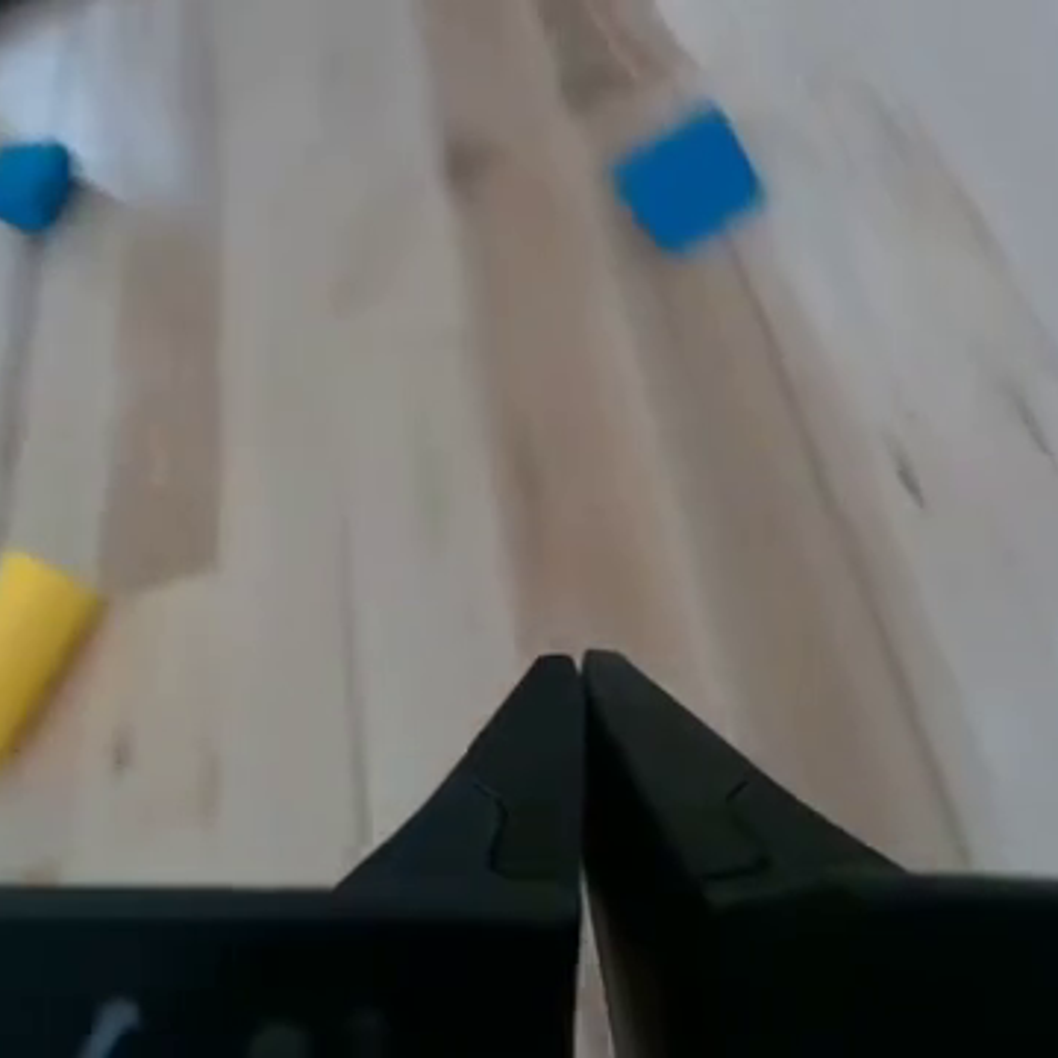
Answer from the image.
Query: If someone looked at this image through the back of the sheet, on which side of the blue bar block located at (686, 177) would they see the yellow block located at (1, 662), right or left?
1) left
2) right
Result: 2)
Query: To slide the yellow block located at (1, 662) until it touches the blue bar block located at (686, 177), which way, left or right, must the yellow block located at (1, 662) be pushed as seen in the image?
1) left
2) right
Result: 2)
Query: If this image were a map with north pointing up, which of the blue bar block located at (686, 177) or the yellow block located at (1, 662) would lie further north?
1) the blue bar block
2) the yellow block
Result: 1)
